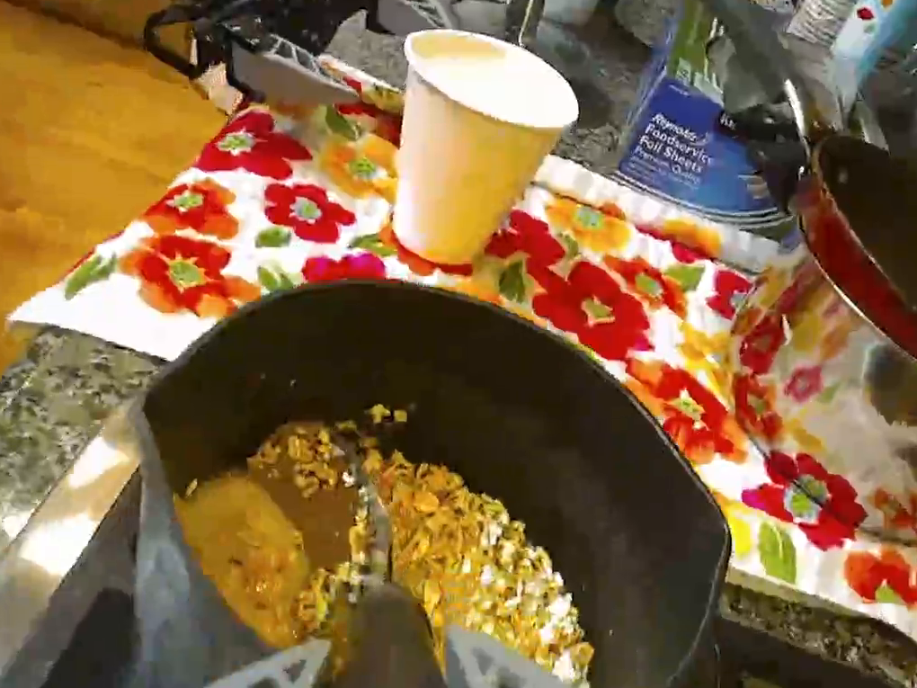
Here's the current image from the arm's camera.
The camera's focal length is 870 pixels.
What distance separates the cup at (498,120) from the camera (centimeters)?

42.3 centimeters.

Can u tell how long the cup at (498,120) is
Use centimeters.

11.6 centimeters.

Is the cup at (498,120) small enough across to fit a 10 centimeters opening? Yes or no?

Yes.

